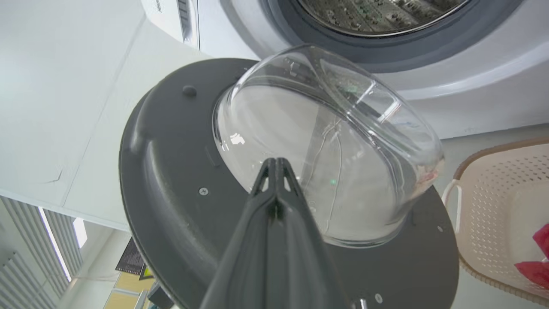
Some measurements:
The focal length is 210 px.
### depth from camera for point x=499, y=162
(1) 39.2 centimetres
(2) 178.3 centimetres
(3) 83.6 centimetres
1

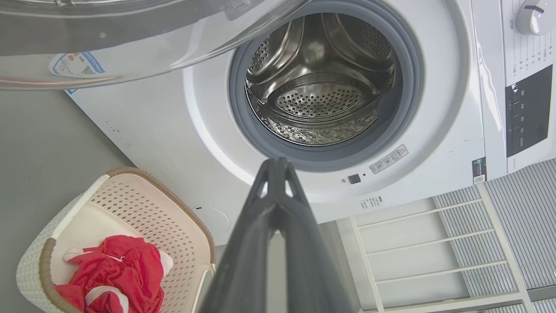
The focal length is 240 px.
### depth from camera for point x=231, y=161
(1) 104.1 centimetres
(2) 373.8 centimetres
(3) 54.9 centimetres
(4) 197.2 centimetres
3

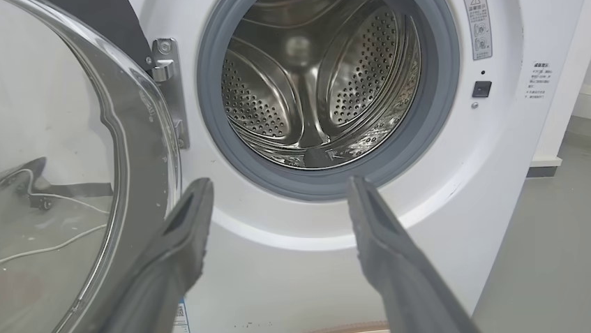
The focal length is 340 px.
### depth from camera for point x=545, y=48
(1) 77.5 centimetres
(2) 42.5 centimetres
2

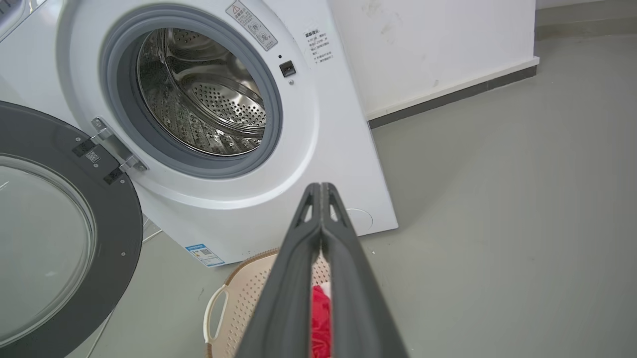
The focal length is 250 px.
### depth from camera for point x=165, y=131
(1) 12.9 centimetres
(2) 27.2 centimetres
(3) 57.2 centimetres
3

